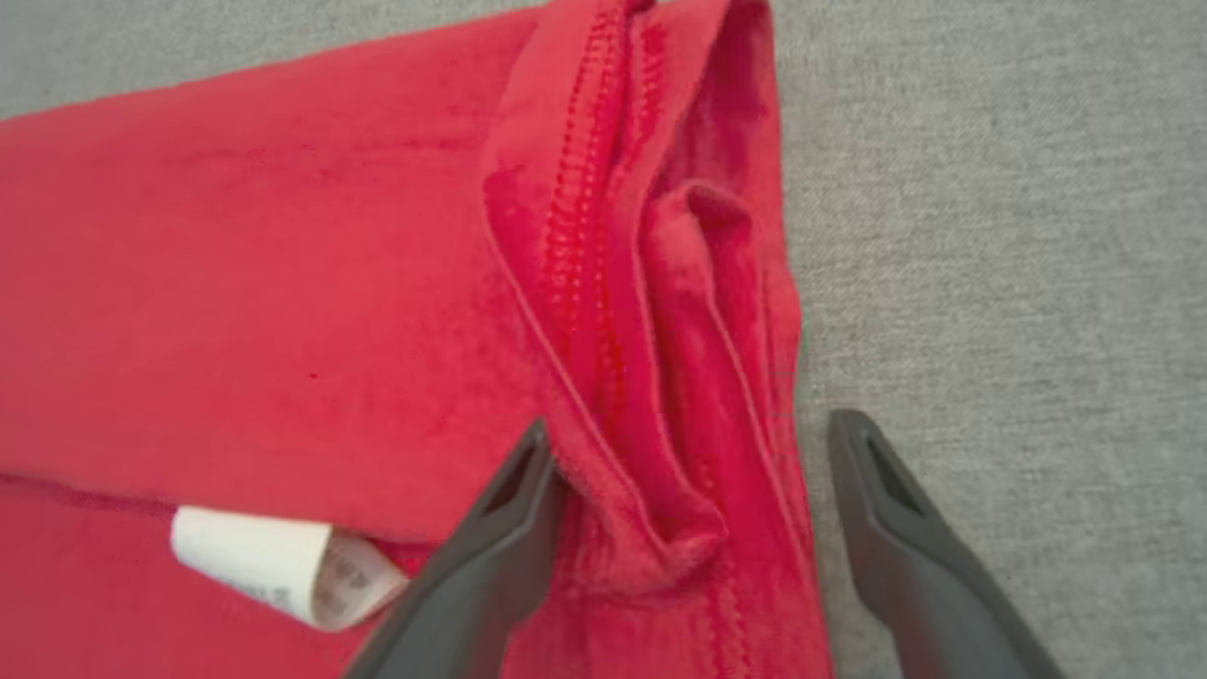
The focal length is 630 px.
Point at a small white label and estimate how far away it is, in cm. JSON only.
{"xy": [304, 568], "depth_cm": 9.8}
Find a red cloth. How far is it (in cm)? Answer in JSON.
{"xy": [240, 289], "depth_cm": 12.9}
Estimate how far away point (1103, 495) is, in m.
0.093
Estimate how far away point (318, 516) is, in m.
0.105
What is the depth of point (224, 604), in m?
0.113
